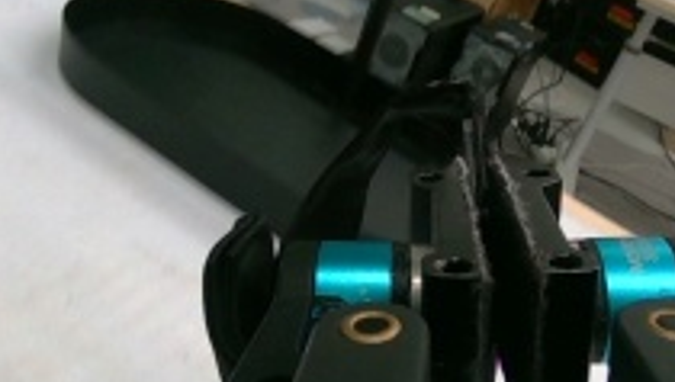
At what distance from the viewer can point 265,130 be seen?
42.3cm

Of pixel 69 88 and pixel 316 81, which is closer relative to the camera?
pixel 69 88

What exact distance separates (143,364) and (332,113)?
9.53 inches

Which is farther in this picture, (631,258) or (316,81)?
(316,81)

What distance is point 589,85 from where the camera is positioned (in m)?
2.89

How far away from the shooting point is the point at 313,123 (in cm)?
44.6

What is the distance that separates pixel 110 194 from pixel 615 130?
2.53 metres

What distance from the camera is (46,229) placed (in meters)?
0.30

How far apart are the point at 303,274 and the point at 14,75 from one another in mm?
353

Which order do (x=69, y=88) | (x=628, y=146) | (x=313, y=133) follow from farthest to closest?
(x=628, y=146) > (x=313, y=133) > (x=69, y=88)

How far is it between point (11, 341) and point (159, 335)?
1.95 inches

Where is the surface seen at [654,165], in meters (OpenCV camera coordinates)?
(1.137, -0.092, 2.404)

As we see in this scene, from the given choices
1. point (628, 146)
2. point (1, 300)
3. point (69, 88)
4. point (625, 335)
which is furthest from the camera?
point (628, 146)

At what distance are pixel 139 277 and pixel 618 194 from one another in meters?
2.04

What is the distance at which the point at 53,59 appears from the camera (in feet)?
1.37

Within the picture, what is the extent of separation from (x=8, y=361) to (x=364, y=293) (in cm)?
20.2

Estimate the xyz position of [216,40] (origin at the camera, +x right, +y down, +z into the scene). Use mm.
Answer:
(-82, -105, 493)

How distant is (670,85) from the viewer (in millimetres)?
1802

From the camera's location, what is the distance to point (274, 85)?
47.2cm

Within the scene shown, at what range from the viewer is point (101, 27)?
0.46 meters

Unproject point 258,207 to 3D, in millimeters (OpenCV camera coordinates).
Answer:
(-37, 8, 342)

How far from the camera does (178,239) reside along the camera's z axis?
321 mm

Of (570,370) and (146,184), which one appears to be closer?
(570,370)
